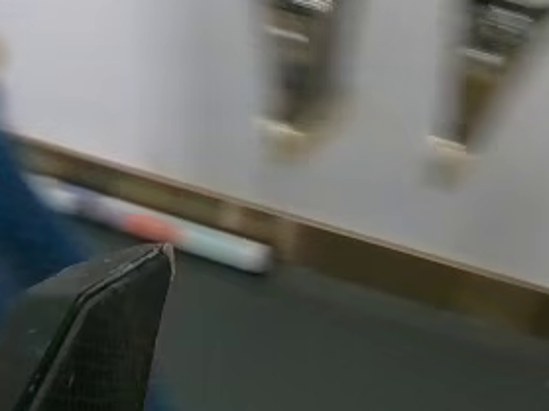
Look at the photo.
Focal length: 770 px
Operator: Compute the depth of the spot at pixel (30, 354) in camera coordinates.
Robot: 7.4 centimetres.
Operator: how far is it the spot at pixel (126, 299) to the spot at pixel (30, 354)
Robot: 1.7 centimetres.
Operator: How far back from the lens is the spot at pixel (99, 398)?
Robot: 8.0 centimetres.
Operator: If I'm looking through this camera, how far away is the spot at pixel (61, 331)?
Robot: 7.7 centimetres.
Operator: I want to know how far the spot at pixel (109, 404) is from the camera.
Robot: 8.3 centimetres.
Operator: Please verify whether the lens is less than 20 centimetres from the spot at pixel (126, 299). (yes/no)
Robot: Yes.
